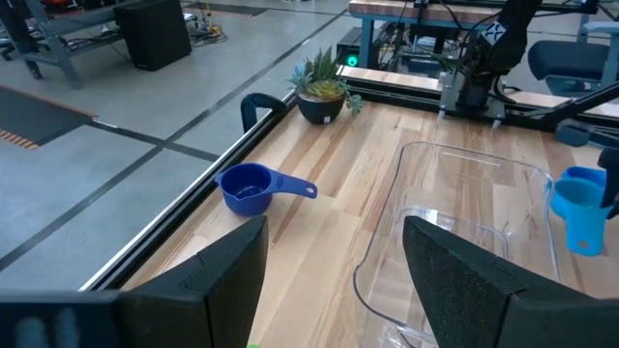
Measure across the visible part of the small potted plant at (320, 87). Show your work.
True size ≈ 12.4 cm
Edge pixels: (304, 61), (337, 114)
Size in the image = √((337 - 304)² + (114 - 61)²) = 62 px
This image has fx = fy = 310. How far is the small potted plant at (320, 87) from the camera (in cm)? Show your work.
Distance from the camera = focal length × true size / size in the image = 310 × 12.4 / 62 = 62.0 cm
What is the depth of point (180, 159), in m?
2.056
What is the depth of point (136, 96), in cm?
283.5
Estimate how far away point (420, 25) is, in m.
1.538
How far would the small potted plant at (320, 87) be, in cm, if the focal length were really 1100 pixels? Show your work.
Distance from the camera = focal length × true size / size in the image = 1100 × 12.4 / 62 = 220.0 cm
